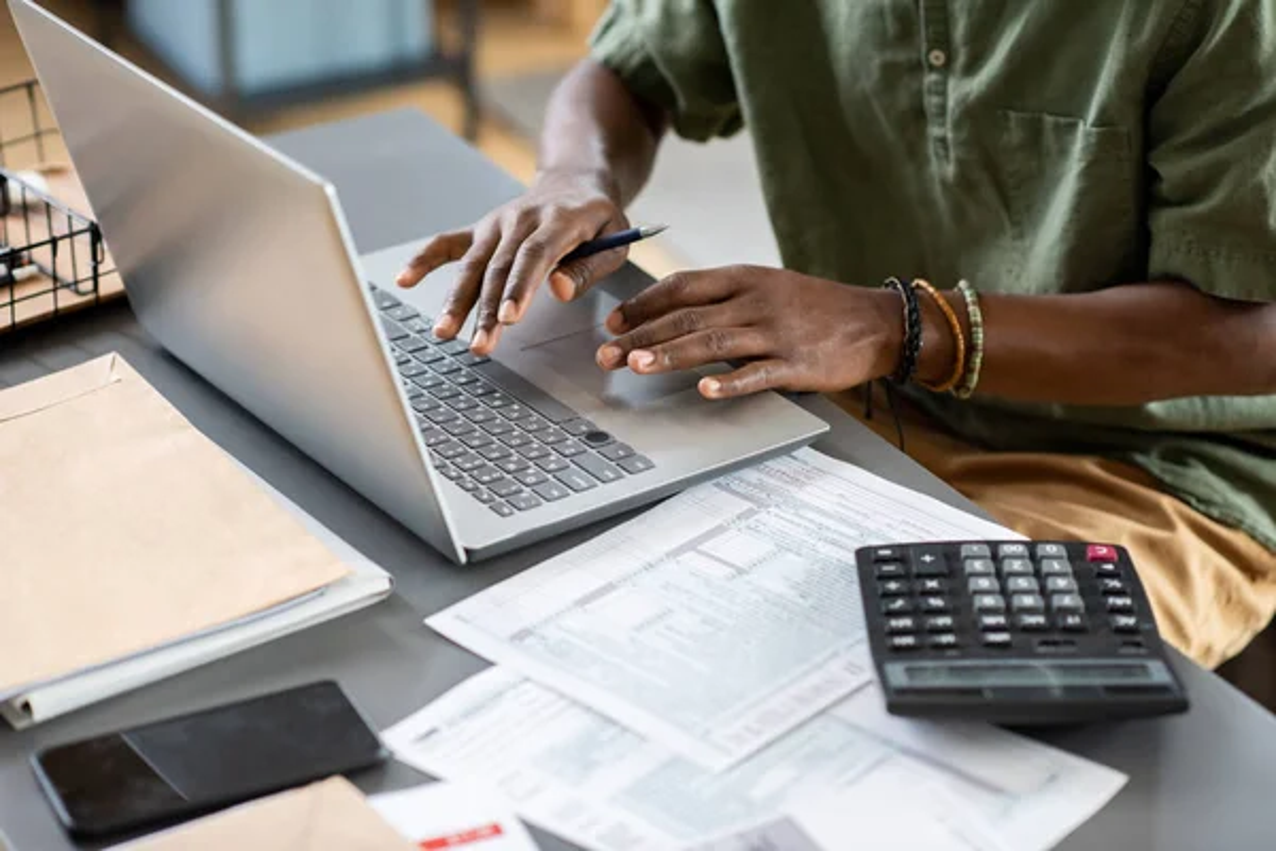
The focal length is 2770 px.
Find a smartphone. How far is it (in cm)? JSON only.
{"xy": [203, 758], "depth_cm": 122.5}
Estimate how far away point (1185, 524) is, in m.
1.68
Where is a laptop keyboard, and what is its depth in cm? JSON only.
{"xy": [496, 422], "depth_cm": 145.9}
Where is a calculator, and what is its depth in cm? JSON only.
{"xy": [1013, 630], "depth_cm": 127.1}
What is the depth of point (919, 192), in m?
1.78
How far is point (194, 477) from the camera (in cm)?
139.1
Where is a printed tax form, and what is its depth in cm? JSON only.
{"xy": [711, 607], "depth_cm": 133.0}
